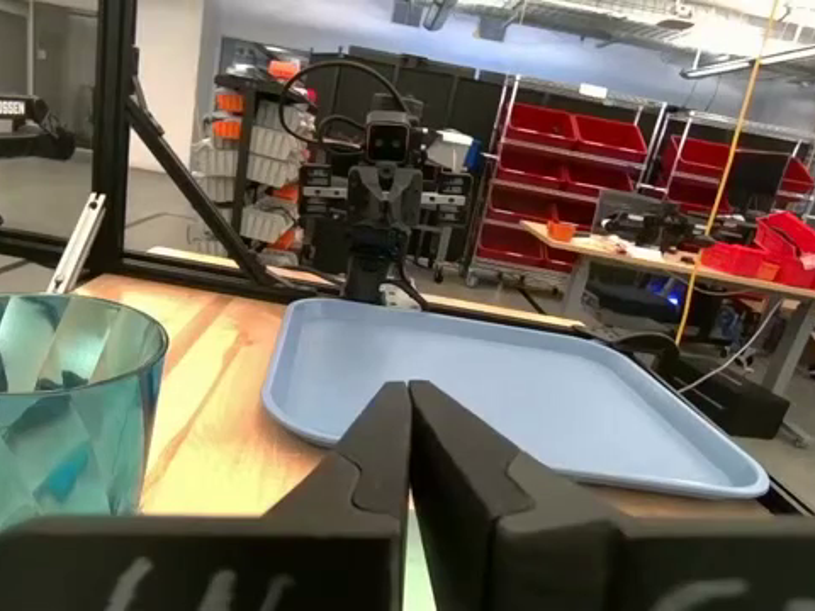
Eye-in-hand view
Along the gripper's pointing direction, how far is the fingertip plane from the cup at column 17, row 374?
1) 6.1 in 2) 3.8 in
Answer:
2)
sideways move needed to align with the cup at column 17, row 374?
1) 5.6 in left 2) 5.6 in right
Answer:
1)
